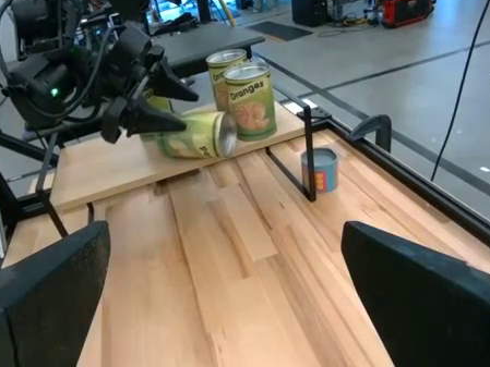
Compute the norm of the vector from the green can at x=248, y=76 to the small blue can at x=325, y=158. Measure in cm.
22.4 centimeters
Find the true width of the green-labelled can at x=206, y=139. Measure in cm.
6.3 centimeters
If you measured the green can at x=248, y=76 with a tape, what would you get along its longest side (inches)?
4.4 inches
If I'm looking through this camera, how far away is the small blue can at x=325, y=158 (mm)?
615 millimeters
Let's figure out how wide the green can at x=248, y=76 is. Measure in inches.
2.5 inches
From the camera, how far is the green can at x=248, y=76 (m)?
0.491 meters
